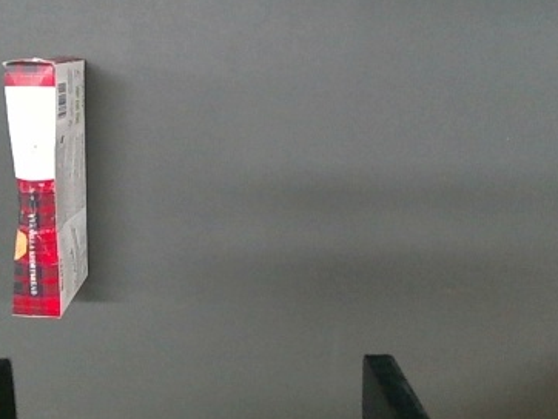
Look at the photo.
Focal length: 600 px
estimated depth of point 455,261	59.1 centimetres.
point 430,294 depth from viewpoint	59.7 centimetres.
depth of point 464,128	55.8 centimetres.
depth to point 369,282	58.7 centimetres.
